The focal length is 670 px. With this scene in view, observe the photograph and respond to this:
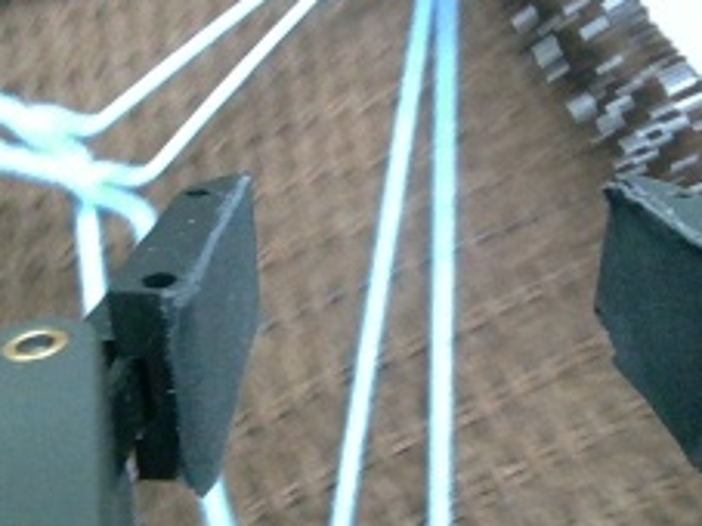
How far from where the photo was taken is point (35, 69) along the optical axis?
10.25 inches

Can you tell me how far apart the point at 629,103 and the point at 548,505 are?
0.473 ft

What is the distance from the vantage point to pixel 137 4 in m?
0.28

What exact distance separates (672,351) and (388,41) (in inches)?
8.62

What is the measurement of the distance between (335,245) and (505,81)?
0.348 feet

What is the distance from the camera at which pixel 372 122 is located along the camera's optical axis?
0.26m

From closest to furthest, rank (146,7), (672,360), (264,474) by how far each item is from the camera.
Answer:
(672,360) → (264,474) → (146,7)

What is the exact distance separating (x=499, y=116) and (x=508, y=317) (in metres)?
0.09

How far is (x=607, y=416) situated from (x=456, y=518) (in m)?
0.06

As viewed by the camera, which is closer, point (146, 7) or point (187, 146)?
point (187, 146)

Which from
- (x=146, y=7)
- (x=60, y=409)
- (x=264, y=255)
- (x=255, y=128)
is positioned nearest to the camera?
(x=60, y=409)

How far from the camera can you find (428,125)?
264 mm

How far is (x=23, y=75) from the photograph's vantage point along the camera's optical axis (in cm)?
25.8

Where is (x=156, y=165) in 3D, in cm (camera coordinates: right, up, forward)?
(-6.9, 3.5, 24.6)

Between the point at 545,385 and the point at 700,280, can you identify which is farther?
the point at 545,385

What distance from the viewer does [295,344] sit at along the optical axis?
22.0 cm

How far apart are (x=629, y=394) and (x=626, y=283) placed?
132mm

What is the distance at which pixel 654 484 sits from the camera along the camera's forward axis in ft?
0.68

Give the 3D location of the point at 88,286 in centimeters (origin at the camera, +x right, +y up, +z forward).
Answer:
(-8.5, -0.8, 22.2)

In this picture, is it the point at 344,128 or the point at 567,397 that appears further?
the point at 344,128

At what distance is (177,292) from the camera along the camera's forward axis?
79mm

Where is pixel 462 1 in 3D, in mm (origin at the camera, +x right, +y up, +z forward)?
(49, 115, 296)

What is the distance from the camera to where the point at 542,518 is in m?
0.20
